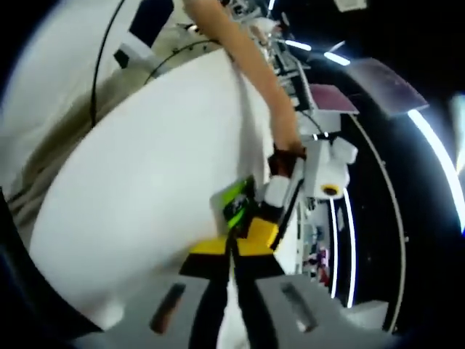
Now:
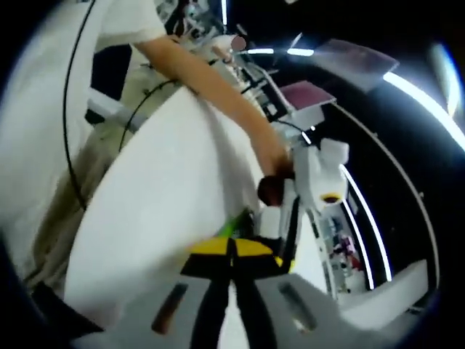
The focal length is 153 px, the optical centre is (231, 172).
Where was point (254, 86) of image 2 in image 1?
[283, 74]
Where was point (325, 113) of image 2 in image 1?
[342, 124]
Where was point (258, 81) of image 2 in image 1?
[288, 71]
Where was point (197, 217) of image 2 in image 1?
[213, 163]
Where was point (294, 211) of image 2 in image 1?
[296, 191]
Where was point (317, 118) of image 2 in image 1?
[334, 125]
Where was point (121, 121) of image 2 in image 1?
[148, 67]
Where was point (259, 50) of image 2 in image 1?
[297, 44]
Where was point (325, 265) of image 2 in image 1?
[297, 268]
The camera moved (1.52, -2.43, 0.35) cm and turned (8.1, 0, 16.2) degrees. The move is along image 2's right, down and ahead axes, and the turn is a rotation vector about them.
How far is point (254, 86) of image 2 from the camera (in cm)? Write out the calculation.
Match in image 1: (283, 74)
Lens distortion: too large to triangulate
Depth by eye ≈ 127.8 cm
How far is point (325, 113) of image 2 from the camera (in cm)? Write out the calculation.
Match in image 1: (342, 124)
Lens distortion: too large to triangulate
Depth by eye ≈ 376.9 cm
